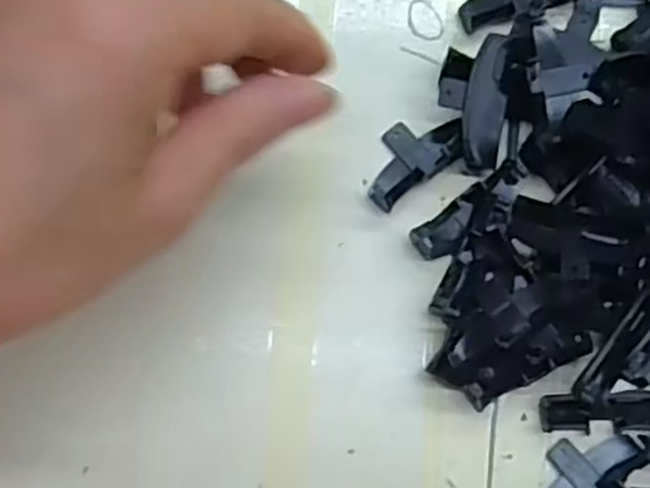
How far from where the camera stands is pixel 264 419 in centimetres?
24.2

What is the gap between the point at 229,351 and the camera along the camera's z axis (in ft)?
0.806

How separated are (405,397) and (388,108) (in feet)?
0.314

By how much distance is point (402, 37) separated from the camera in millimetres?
276

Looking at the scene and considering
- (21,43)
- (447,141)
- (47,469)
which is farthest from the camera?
(447,141)

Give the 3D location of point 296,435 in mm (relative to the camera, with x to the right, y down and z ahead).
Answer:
(-9, 59, 241)

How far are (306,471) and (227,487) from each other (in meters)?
0.025

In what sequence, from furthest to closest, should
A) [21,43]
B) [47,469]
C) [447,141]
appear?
[447,141], [47,469], [21,43]

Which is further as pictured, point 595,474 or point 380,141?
point 380,141

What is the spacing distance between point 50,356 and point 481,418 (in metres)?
0.134

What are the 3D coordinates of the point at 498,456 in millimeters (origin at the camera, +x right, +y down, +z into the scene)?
(55, 67, 242)

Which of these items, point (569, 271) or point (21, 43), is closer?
point (21, 43)

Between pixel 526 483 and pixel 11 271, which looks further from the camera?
pixel 526 483

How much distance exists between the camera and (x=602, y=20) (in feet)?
0.921

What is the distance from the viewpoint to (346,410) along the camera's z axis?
24.4 cm

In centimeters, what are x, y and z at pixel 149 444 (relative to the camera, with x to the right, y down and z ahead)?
(-5.3, 6.1, 23.8)

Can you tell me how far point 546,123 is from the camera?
0.838ft

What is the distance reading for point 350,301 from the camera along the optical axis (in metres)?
0.252

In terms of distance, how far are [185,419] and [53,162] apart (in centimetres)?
11.1

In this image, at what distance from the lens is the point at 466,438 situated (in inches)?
9.57

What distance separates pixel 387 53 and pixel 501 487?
0.486 feet

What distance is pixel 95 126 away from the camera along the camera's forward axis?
15.9 cm

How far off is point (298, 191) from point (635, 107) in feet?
0.358
